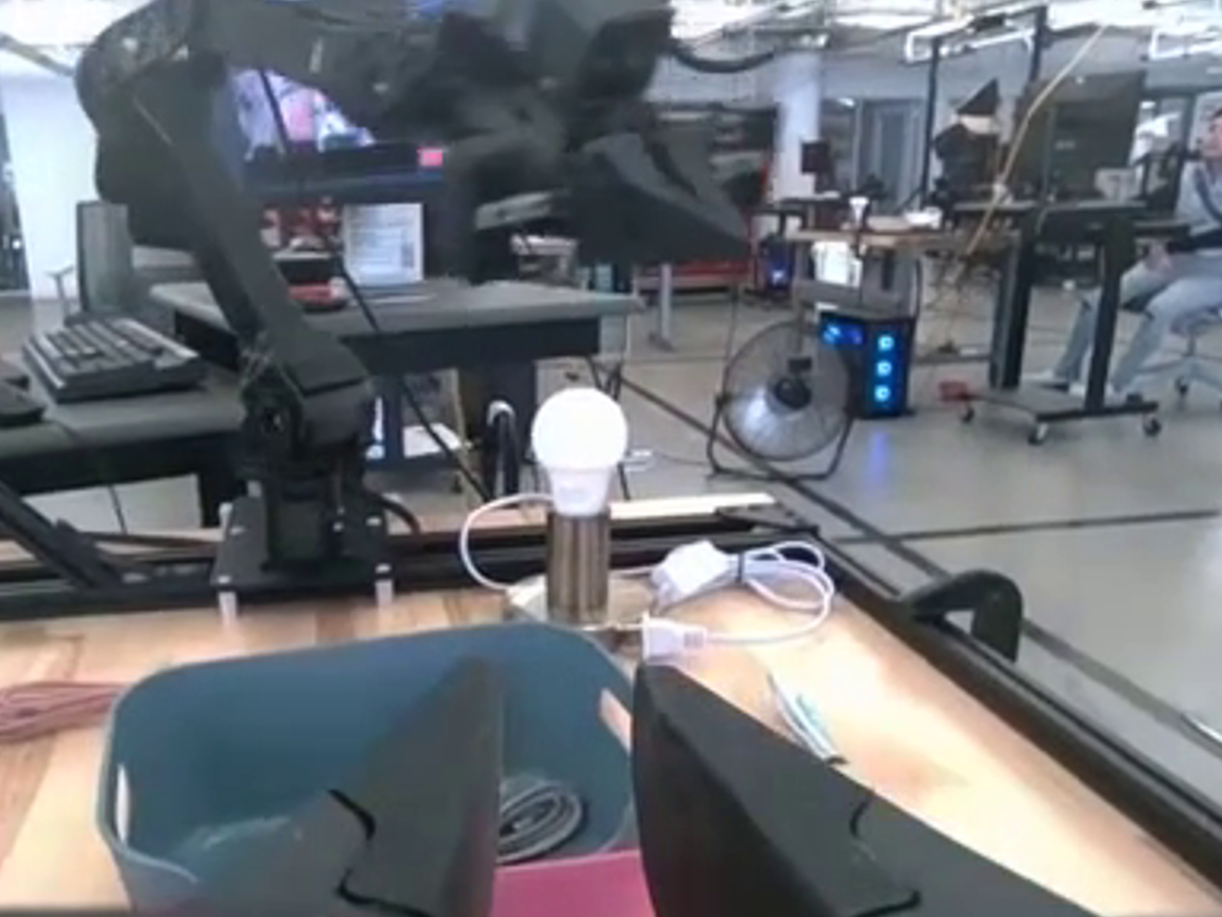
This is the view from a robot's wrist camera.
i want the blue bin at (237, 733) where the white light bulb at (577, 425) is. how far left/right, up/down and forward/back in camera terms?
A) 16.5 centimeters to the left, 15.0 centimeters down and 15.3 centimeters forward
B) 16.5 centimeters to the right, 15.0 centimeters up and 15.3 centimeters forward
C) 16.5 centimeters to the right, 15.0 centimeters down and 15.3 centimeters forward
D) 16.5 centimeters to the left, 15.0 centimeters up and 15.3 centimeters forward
B

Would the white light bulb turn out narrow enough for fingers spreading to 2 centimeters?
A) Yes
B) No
B

